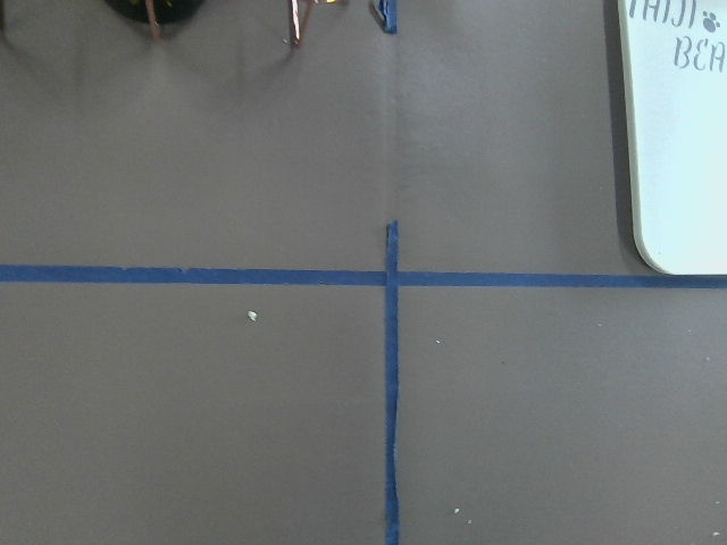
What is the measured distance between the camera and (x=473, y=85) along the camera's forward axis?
15.36 inches

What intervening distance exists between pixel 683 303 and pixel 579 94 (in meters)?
0.190

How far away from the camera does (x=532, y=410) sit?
38.2 cm

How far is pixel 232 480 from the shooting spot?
1.036 ft

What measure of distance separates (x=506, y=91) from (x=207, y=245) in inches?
9.75

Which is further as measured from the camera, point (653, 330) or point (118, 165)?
point (653, 330)

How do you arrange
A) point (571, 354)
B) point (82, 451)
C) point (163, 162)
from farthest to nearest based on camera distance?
point (571, 354) > point (163, 162) > point (82, 451)

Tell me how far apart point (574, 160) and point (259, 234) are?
25.1cm

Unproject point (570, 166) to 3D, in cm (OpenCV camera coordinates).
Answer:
(16.1, -8.5, 41.0)

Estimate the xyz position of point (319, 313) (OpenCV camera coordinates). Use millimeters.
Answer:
(-29, 25, 341)

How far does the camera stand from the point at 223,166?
1.084 ft

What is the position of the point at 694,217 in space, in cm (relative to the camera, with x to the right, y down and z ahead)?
(27.5, -4.9, 43.9)

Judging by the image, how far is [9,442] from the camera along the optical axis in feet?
0.931

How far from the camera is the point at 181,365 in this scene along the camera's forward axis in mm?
313

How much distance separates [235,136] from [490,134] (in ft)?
0.604

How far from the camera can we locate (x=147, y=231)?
0.314 meters

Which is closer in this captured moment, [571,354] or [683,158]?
[571,354]

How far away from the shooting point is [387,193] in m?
0.362

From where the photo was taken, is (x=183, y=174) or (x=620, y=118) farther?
(x=620, y=118)

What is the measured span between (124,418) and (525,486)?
27.0 centimetres

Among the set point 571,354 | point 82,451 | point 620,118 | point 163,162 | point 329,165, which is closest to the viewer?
point 82,451

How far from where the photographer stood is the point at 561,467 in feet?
1.263

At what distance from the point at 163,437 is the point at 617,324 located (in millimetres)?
335
